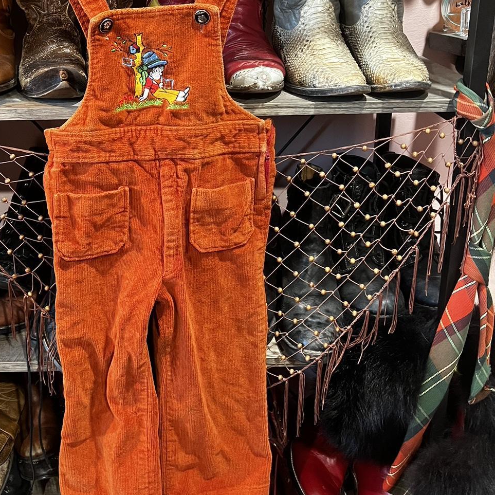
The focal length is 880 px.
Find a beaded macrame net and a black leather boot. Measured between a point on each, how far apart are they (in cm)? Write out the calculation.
Beaded macrame net: pixel (310, 241), depth: about 115.7 cm
Black leather boot: pixel (307, 270), depth: about 115.6 cm
Difference across the image: about 3.7 cm
Depth difference = 115.7 - 115.6 = 0.1 cm
Distance = sqrt(difference across the image^2 + depth difference^2) = sqrt(3.7^2 + 0.1^2) = 3.7 cm
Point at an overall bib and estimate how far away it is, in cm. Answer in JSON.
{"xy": [162, 256], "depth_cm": 102.9}
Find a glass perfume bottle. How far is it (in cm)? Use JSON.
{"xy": [458, 1], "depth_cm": 117.0}
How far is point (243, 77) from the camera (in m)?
1.019
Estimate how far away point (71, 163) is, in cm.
98.8
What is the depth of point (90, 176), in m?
0.997
